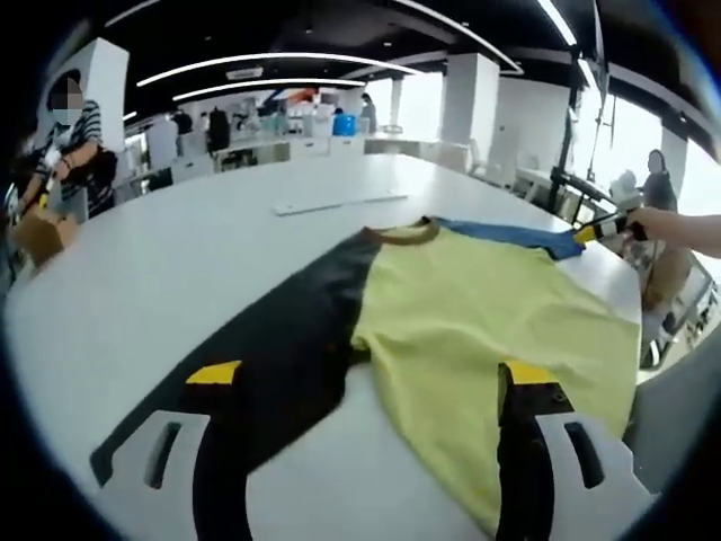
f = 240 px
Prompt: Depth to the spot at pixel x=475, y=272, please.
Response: Estimated at 11.4 in.

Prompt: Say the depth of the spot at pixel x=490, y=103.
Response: It's roughly 122.8 in from the lens.

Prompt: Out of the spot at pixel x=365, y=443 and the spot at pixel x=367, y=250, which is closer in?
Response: The closer one is the spot at pixel x=365, y=443.

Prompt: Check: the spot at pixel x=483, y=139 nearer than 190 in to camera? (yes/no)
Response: Yes

